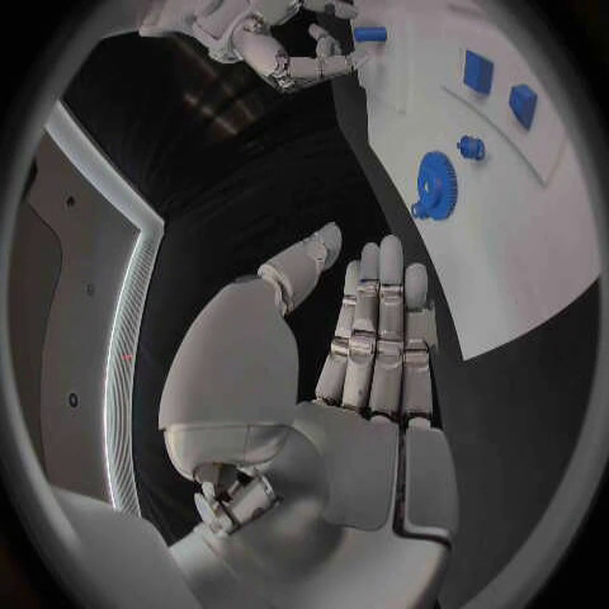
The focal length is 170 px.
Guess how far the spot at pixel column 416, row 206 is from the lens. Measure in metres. 0.178
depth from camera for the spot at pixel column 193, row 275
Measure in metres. 0.939
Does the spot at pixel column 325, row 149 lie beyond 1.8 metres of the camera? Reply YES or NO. NO
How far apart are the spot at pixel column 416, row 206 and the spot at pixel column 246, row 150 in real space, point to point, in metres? 1.184
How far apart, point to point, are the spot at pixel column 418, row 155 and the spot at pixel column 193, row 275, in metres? 1.146
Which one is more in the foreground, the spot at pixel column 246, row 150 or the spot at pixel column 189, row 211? spot at pixel column 246, row 150
